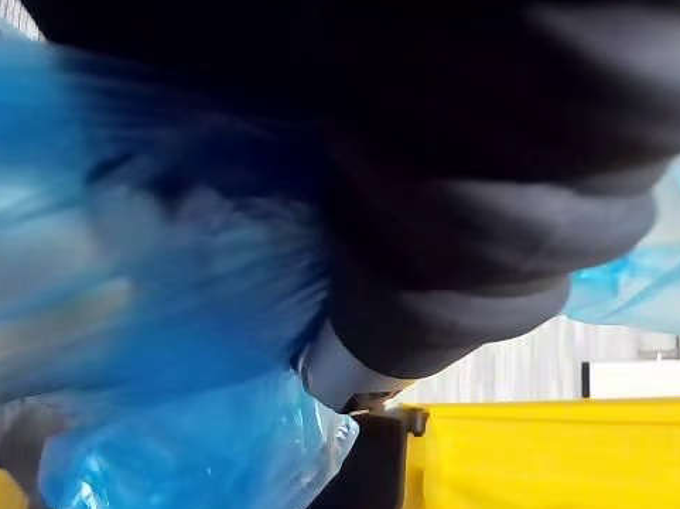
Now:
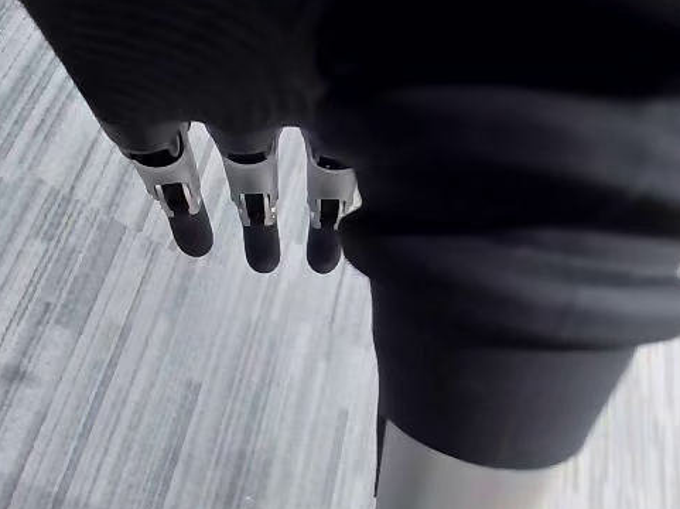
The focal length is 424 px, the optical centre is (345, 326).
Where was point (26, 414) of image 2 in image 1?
out of view
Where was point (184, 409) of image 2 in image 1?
out of view
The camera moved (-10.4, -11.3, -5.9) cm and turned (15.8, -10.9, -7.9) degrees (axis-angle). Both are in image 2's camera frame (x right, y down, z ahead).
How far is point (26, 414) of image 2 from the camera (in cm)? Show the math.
Same point in image 1: out of view, so can't triangulate
Depth ≈ 47.5 cm
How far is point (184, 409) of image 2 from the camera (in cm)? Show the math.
Same point in image 1: out of view, so can't triangulate
Depth ≈ 57.9 cm
